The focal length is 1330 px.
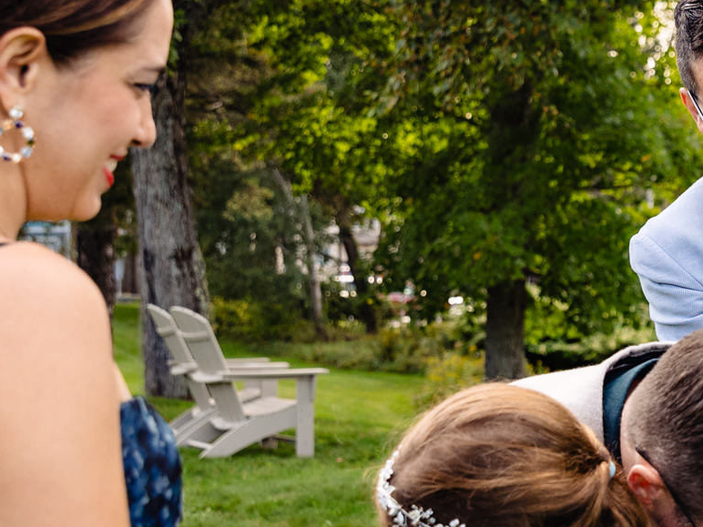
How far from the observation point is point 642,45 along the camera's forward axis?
15.6m

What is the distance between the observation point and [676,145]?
46.3 feet

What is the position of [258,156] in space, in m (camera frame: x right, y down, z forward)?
(-1.37, -1.60, 20.50)

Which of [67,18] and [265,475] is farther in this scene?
[265,475]

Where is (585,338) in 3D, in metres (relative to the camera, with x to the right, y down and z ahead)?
(2.84, 0.90, 15.90)

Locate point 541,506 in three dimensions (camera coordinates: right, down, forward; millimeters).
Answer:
(248, 318, 1703)

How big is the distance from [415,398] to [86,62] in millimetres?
16336

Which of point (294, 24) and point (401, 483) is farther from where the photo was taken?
point (294, 24)

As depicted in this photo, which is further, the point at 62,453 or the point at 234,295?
the point at 234,295

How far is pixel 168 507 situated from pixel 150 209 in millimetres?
14331

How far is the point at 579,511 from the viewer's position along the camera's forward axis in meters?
1.74

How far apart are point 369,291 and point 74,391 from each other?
49.4ft

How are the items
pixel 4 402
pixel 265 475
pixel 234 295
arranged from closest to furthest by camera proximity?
pixel 4 402 < pixel 265 475 < pixel 234 295

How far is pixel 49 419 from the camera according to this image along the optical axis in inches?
52.7

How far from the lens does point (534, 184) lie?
13768 millimetres

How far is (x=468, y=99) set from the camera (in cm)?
1057

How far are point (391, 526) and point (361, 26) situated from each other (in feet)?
49.3

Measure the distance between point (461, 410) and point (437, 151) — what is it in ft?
44.7

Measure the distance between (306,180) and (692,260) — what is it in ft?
51.1

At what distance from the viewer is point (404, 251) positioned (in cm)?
1493

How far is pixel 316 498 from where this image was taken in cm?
965

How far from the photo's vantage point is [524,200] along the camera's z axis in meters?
13.8

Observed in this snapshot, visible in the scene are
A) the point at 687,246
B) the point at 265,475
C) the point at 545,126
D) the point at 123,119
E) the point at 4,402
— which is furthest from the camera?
the point at 545,126
